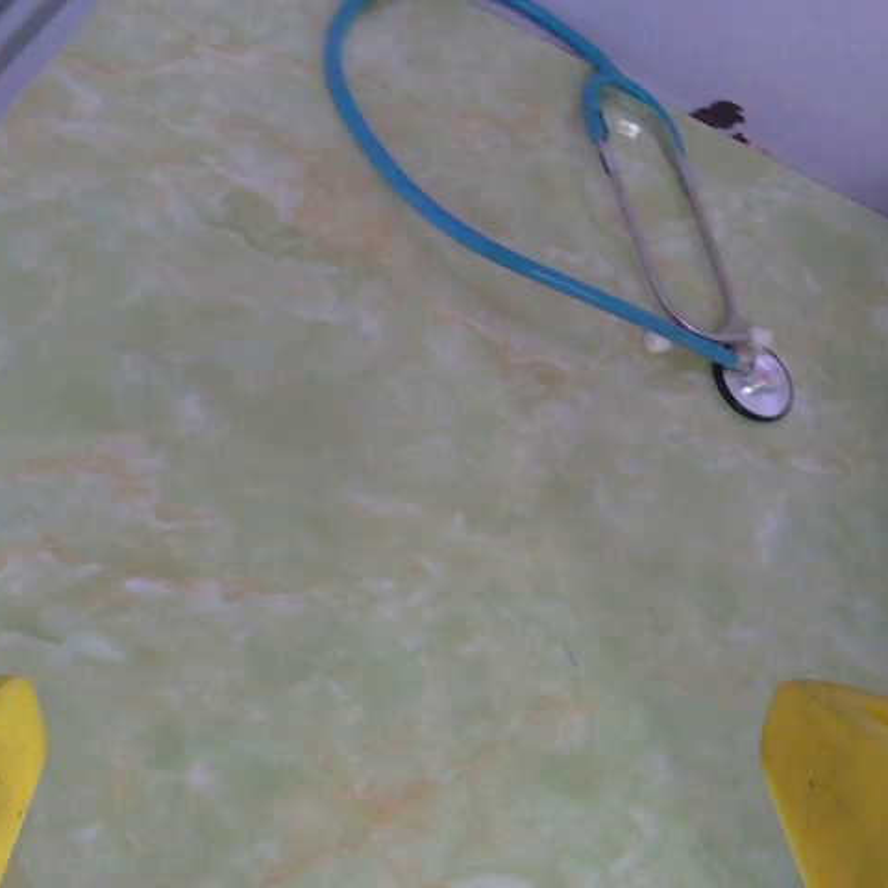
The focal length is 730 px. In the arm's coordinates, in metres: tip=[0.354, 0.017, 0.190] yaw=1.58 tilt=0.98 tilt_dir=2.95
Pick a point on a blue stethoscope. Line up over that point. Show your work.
Blue stethoscope: at (753, 385)
Spot straight below the gripper: (256, 739)
Error right in the image ≈ 0.232 m
Error up in the image ≈ 0.171 m
Image right, in the arm's axes = (cos(yaw), sin(yaw)) = (cos(1.58), sin(1.58)) = (-0.009, 1.000)
Image up, in the arm's axes = (-sin(yaw), cos(yaw)) = (-1.000, -0.009)
Move = error right · image right + error up · image up = 0.232 · (-0.009, 1.000) + 0.171 · (-1.000, -0.009) = (-0.173, 0.230) m
Target = tip + move = (0.354, 0.017) + (-0.173, 0.230) = (0.181, 0.247) m
Distance to move = √((-0.173)² + 0.230²) = 0.288 m
Lined up before the move (within 0.02 m)? 0.288 ≥ 0.02, so no
